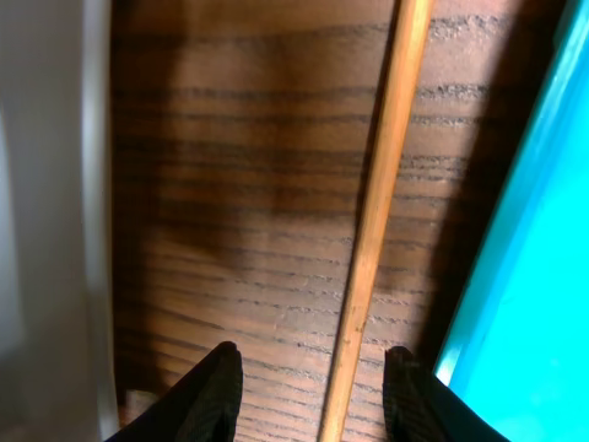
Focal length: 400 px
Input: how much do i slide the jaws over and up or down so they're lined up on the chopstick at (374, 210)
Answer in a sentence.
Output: Go 1.7 centimetres right and 2.9 centimetres up.
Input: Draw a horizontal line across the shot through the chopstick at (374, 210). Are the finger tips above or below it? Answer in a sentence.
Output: In the shot, the finger tips are below the chopstick at (374, 210).
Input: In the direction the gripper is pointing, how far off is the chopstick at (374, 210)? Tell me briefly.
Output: Around 2.4 centimetres to go.
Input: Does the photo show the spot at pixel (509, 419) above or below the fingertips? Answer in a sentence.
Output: In the photo, the spot at pixel (509, 419) is below the fingertips.
